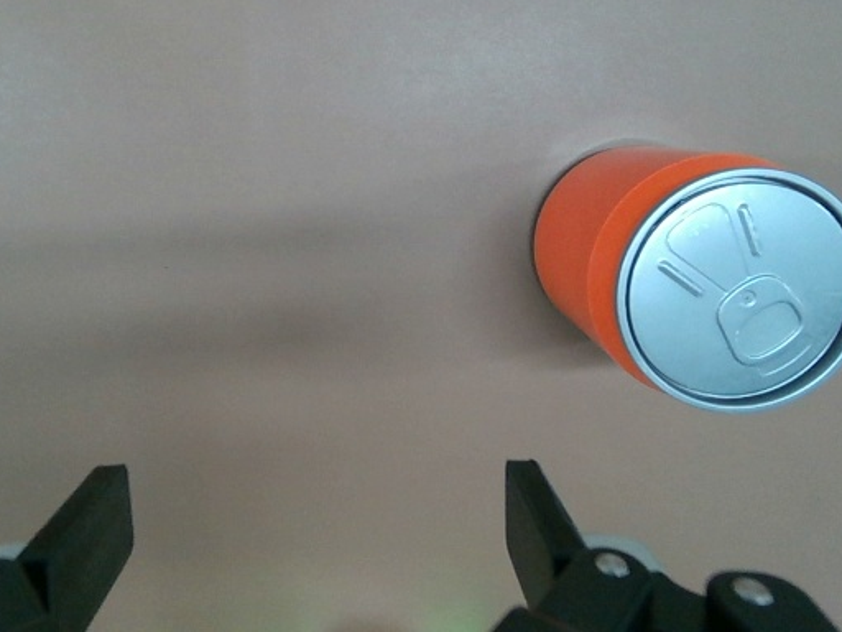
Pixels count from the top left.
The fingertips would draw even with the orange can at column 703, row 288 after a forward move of 0.25 metres.
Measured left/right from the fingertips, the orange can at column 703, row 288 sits 0.24 metres to the right.
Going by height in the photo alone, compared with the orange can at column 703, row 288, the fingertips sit lower.
